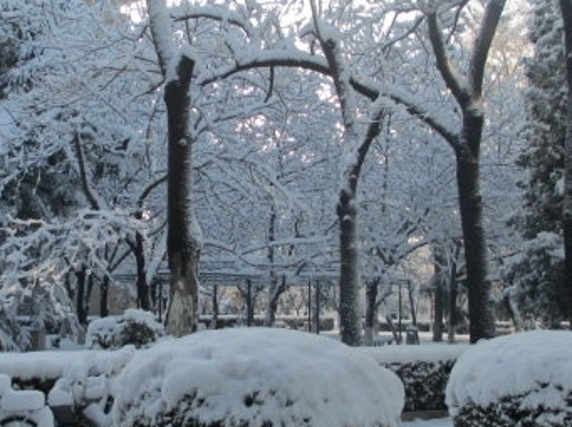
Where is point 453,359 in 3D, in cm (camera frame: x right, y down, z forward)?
(272, 240, 1667)

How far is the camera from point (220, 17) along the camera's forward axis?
648 inches

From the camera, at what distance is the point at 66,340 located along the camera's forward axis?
99.2 ft

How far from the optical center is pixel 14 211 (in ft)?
71.9

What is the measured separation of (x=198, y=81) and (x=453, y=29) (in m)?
4.67

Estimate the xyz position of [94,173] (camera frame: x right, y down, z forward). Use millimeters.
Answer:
(-4646, -978, 23226)

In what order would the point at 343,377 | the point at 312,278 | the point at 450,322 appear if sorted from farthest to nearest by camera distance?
the point at 450,322 > the point at 312,278 > the point at 343,377

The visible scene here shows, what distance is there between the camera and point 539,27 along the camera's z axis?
3222cm

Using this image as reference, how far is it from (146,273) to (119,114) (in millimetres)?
3624

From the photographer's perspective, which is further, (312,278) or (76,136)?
(312,278)

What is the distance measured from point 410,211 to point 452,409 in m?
18.8

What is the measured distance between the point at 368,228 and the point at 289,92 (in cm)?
775

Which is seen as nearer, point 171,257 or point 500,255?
point 171,257

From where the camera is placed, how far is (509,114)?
108ft

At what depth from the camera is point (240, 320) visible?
135 ft

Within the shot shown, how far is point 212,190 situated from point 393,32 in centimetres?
566

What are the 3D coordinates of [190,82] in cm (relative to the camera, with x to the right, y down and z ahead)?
(-146, -199, 1466)

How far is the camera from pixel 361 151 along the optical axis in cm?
1682

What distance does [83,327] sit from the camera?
29434mm

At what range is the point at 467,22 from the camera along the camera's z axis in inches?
923

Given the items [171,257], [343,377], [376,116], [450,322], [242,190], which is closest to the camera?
[343,377]

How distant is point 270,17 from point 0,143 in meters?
7.17

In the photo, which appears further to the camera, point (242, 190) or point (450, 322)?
point (450, 322)
